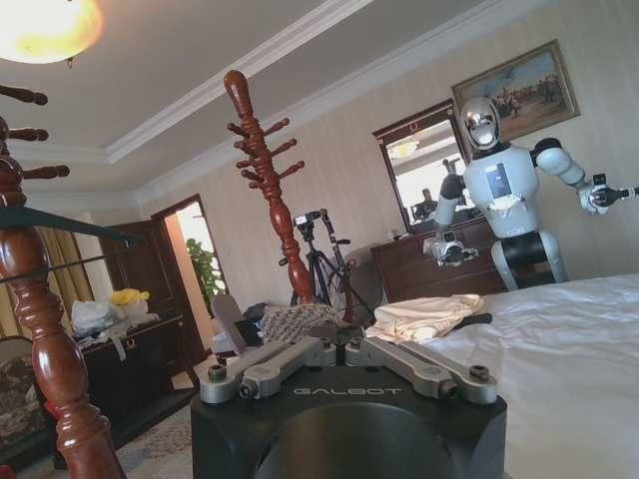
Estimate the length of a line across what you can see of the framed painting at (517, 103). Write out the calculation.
True size ≈ 59.6 cm
Edge pixels: (503, 63), (528, 133)
Apparent size = √((528 − 503)² + (133 − 63)²) = 74 px
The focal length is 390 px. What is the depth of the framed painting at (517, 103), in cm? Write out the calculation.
Distance from the camera = focal length × true size ÷ apparent size = 390 × 59.6 ÷ 74 = 314.1 cm
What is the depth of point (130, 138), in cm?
378.9
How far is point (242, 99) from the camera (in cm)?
151.6
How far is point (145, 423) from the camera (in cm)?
315.5
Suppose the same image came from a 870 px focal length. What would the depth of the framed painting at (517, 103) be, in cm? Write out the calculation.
Distance from the camera = focal length × true size ÷ apparent size = 870 × 59.6 ÷ 74 = 700.7 cm
